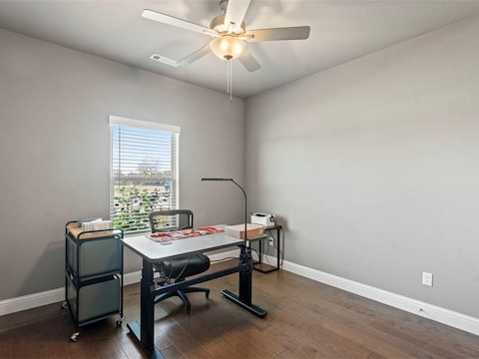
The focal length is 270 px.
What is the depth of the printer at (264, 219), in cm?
396.2
